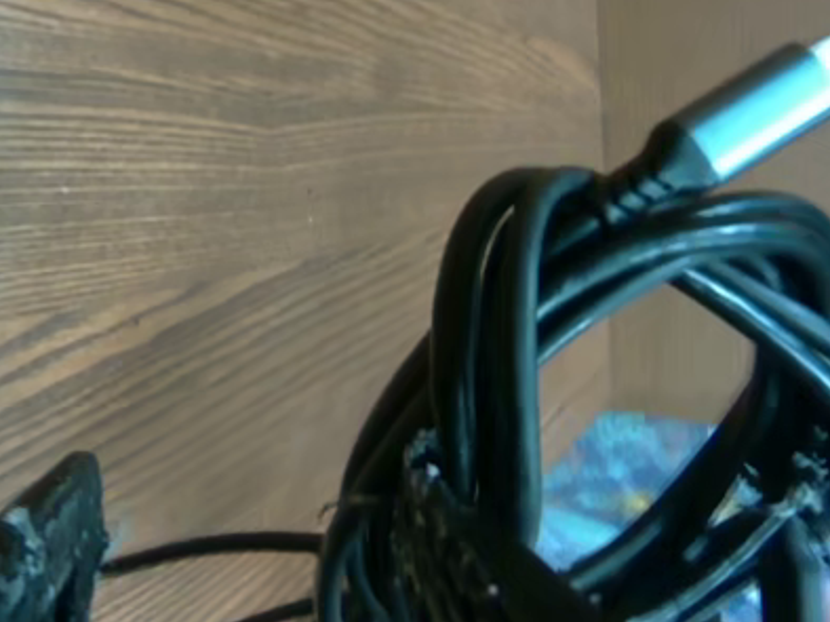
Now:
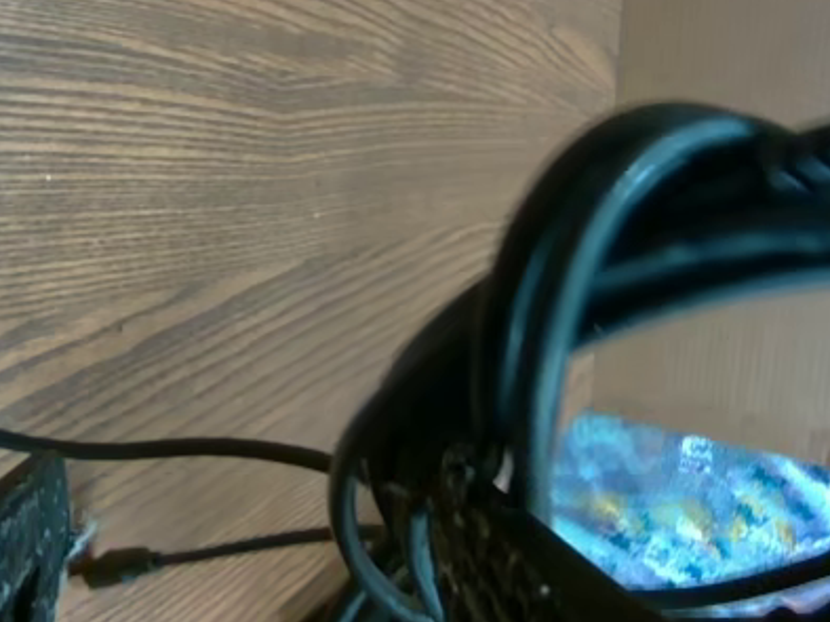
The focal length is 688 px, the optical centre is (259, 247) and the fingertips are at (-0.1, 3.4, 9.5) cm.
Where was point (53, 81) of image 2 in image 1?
[64, 108]
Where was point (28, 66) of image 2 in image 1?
[42, 96]
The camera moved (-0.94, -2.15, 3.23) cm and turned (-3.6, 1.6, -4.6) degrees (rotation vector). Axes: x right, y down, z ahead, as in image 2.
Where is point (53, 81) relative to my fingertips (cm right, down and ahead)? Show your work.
Same point in image 1: (64, 108)
Lens distortion: small
With the camera's turn undone = (64, 108) rotated by (3.6, -1.6, 4.6) degrees = (54, 45)
Parallax in y = 45 - 81 = -36 px
Pixels from centre = 45 - 247 = -202 px
Depth = (focal length * move down - pixels from centre * move ahead) / parallax = (688 * (-2.15) - (-202) * 3.23) / (-36) = (-1479.2 - (-652.46)) / (-36) = -826.74 / (-36) = 23.0 cm
Right of the camera = (x - centre x) * depth / focal length = (53 - 259) * 23.0 / 688 = -6.9 cm
Down from the camera = (y - centre y) * depth / focal length = (81 - 247) * 23.0 / 688 = -5.5 cm
From the fingertips = (right, down, depth) - fingertips = (-6.9, -5.5, 23.0) - (-0.1, 3.4, 9.5) = (-6.8, -8.9, 13.5) cm
Would closing now pinch that exact spot? no
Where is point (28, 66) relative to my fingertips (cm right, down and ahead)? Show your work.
Same point in image 1: (42, 96)
Lens distortion: small
With the camera's turn undone = (42, 96) rotated by (3.6, -1.6, 4.6) degrees = (32, 30)
Parallax in y = 30 - 66 = -36 px
Pixels from centre = 30 - 247 = -217 px
Depth = (focal length * move down - pixels from centre * move ahead) / parallax = (688 * (-2.15) - (-217) * 3.23) / (-36) = (-1479.2 - (-700.91)) / (-36) = -778.29 / (-36) = 21.6 cm
Right of the camera = (x - centre x) * depth / focal length = (28 - 259) * 21.6 / 688 = -7.3 cm
Down from the camera = (y - centre y) * depth / focal length = (66 - 247) * 21.6 / 688 = -5.7 cm
From the fingertips = (right, down, depth) - fingertips = (-7.3, -5.7, 21.6) - (-0.1, 3.4, 9.5) = (-7.2, -9.1, 12.1) cm
Would closing now pinch that exact spot? no
